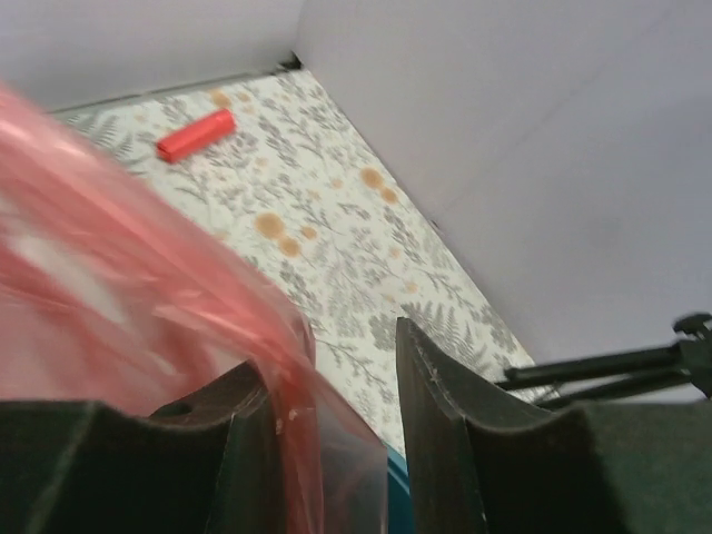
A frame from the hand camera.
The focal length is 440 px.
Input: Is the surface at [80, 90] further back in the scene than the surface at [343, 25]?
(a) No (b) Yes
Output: (a)
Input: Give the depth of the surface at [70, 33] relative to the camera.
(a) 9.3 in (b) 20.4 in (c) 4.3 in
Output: (b)
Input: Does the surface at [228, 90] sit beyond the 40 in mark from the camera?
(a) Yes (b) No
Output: (b)
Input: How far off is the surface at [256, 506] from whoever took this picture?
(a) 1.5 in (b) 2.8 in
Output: (b)
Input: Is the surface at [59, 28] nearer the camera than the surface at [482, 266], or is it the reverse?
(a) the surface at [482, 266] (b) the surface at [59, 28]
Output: (b)
